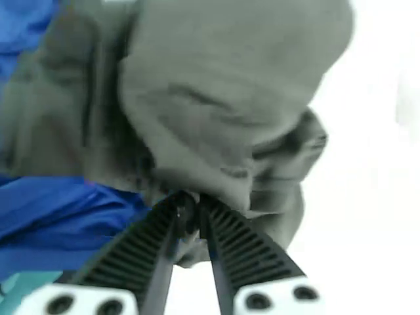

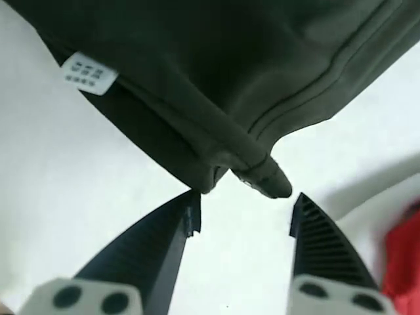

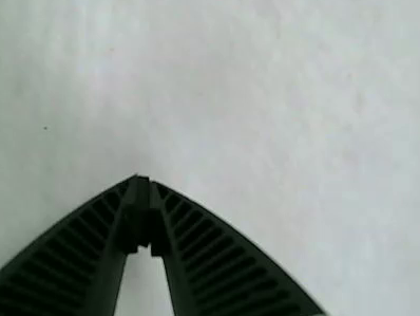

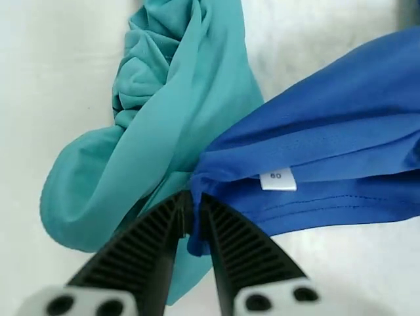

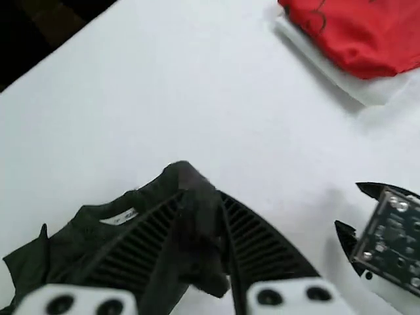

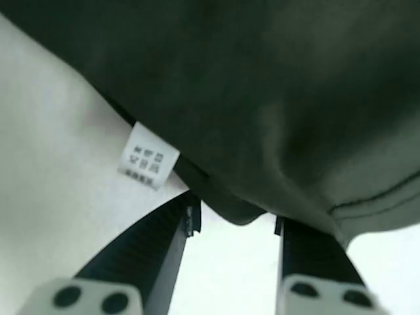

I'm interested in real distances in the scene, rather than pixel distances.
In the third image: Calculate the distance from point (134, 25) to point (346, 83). 2.4 in
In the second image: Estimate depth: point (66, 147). 6.3 in
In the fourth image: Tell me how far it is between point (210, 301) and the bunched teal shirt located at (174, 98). 6.4 in
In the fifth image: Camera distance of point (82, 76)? 14.2 in
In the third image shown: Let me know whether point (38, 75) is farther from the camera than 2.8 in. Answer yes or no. yes
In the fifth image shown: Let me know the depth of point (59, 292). 2.9 in
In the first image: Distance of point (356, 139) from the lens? 6.8 in
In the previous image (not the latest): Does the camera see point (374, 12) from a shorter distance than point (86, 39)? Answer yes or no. yes
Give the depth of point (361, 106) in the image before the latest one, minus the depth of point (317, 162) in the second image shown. 4.8 in
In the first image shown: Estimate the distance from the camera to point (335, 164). 7.0 in
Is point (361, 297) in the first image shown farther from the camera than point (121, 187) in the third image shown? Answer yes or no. yes
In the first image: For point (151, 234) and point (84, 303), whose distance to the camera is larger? point (151, 234)
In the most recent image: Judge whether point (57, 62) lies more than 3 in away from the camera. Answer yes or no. yes
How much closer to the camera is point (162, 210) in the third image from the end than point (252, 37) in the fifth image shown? 8.6 in
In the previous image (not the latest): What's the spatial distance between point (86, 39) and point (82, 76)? 2.0 in
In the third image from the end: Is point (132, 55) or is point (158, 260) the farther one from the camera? point (132, 55)
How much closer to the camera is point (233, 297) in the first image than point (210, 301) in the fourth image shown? 6.0 in
